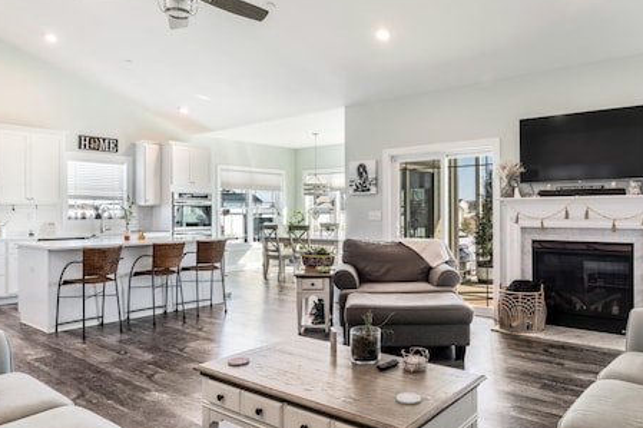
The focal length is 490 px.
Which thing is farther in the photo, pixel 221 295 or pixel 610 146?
pixel 221 295

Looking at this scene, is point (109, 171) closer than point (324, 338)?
No

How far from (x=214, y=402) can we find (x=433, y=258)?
295 centimetres

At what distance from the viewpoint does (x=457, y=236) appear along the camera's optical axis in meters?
6.04

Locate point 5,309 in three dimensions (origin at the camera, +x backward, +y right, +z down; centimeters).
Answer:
(-664, -396, 121)

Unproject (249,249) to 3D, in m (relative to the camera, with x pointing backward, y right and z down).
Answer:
(-10.58, -1.48, 0.75)

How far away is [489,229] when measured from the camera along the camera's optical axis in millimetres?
5659

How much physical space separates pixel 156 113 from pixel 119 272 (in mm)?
4134

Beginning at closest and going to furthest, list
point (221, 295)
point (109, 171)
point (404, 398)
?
point (404, 398)
point (221, 295)
point (109, 171)

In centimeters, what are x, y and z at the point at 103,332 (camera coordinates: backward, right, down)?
(-519, -216, 119)

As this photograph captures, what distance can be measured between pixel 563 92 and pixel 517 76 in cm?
54

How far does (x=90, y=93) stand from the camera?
833cm

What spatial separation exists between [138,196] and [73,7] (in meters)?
3.45

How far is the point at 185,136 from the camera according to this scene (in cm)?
952

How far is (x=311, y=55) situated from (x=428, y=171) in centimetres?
204

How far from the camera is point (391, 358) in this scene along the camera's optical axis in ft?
7.83

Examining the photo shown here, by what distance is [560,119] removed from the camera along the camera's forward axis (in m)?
4.84

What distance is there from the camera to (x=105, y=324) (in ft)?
18.3

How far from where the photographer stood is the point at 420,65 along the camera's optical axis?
537 cm

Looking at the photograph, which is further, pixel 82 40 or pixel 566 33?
pixel 82 40

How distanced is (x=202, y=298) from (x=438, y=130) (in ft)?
12.1

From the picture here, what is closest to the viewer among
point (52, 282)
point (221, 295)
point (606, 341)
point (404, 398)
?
point (404, 398)

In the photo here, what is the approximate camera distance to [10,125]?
733 cm
